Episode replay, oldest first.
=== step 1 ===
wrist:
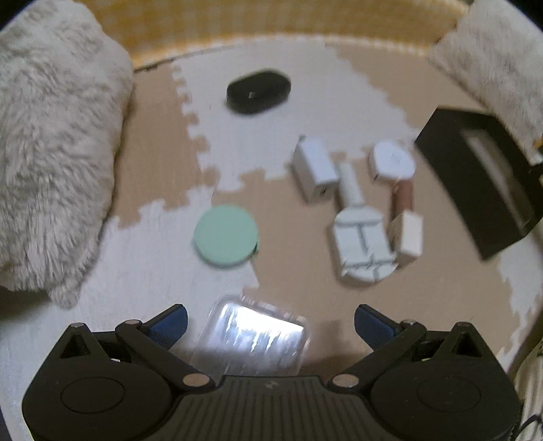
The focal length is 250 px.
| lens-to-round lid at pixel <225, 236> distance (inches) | 8 |
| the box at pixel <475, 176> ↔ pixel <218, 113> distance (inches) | 12 |
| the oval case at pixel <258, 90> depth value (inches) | 10 |
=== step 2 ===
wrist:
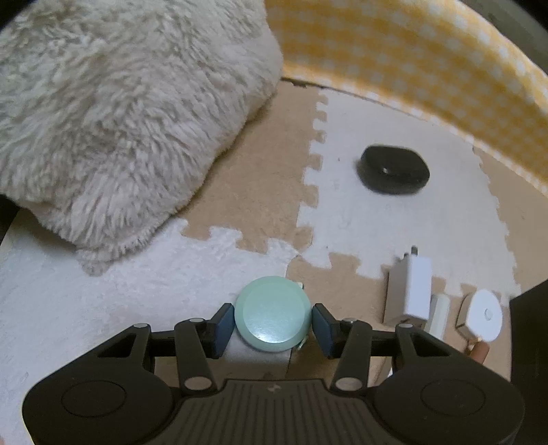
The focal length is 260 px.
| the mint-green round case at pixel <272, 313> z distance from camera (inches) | 6 |
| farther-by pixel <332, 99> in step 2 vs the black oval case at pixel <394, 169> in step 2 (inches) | 4 |
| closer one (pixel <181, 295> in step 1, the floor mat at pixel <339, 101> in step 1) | pixel <181, 295> in step 1 |
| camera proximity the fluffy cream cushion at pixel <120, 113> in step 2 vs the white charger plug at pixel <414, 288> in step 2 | fluffy cream cushion |
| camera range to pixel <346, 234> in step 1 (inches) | 8 |
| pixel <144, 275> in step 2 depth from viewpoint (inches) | 7 |
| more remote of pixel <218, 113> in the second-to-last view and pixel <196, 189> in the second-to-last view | pixel <218, 113> in the second-to-last view |
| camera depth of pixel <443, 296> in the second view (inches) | 7 |
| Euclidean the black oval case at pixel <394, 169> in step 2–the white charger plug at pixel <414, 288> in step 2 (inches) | 5 |
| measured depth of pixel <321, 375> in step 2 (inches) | 6 |
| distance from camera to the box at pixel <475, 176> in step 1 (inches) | 8 |
